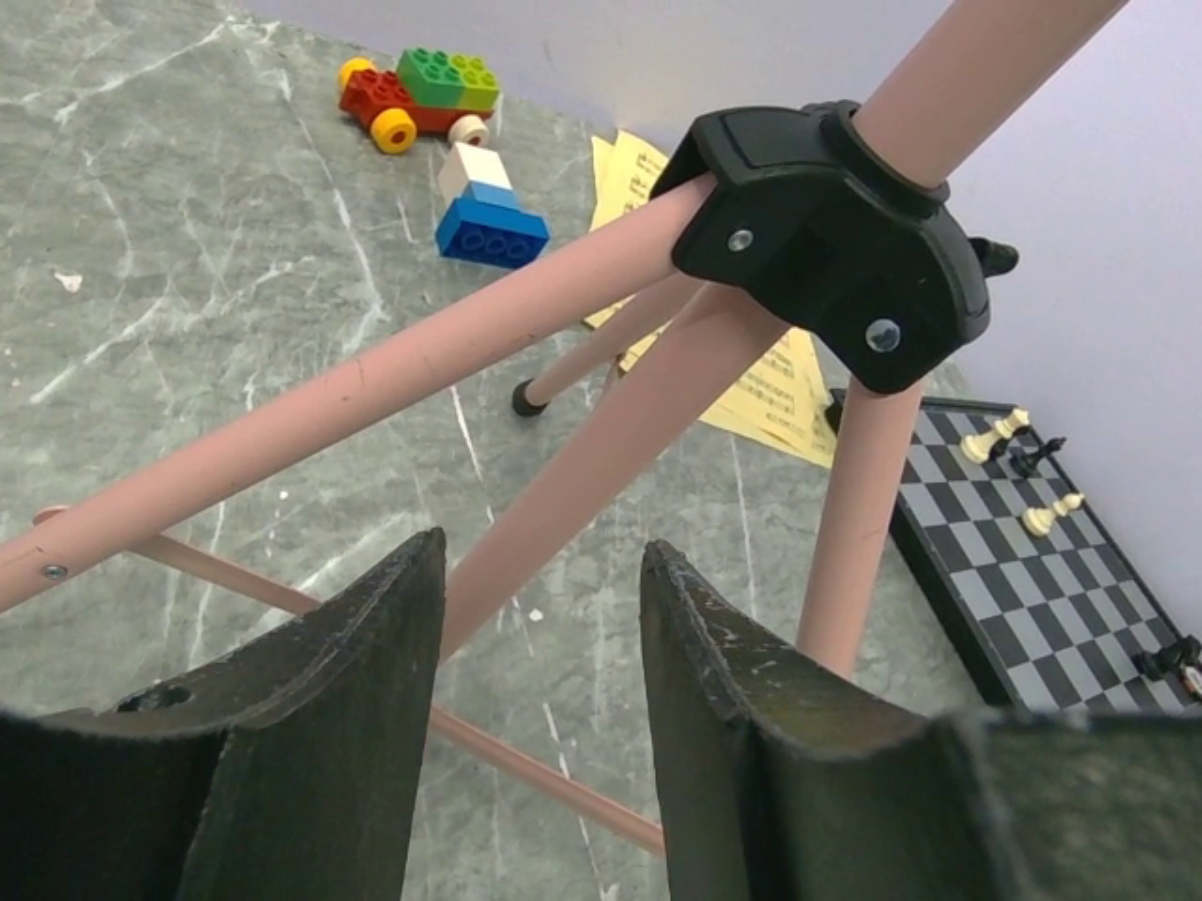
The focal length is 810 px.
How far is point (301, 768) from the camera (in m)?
0.07
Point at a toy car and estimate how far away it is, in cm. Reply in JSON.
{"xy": [431, 98], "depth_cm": 53.2}
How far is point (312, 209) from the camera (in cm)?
46.6
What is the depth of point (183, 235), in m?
0.41
